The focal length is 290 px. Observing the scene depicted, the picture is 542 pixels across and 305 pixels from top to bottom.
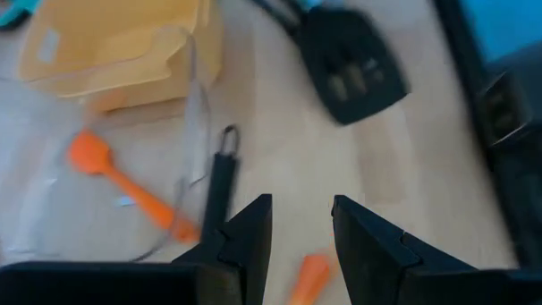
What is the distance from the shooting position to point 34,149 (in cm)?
36.9

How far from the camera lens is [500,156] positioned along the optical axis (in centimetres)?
22.1

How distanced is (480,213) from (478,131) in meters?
0.07

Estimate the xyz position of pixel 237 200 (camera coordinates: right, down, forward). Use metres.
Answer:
(-0.031, 0.045, 0.270)

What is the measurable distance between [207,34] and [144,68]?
0.224ft

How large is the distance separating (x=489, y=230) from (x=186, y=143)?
0.918ft

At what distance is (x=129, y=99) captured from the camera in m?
0.33

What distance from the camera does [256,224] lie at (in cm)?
7.7

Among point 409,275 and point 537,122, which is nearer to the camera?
point 409,275

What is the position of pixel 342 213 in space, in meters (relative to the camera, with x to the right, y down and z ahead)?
(0.023, 0.019, 0.091)

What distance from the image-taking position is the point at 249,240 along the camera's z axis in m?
0.07

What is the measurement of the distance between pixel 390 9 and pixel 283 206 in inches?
9.28

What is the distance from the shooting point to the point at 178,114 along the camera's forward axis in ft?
1.07

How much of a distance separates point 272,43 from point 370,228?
0.29 metres

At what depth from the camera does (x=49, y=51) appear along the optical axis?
331mm

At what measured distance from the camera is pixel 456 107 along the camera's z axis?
25.0cm

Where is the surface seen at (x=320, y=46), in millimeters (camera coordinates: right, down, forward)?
(48, -102, 278)

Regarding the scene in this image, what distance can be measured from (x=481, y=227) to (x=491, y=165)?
0.05m

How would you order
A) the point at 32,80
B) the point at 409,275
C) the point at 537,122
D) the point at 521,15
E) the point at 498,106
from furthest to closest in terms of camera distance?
1. the point at 32,80
2. the point at 521,15
3. the point at 498,106
4. the point at 537,122
5. the point at 409,275

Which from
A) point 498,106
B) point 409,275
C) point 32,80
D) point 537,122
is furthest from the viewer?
point 32,80

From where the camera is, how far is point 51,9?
335 mm

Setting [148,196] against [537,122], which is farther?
[148,196]

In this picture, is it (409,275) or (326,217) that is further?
(326,217)
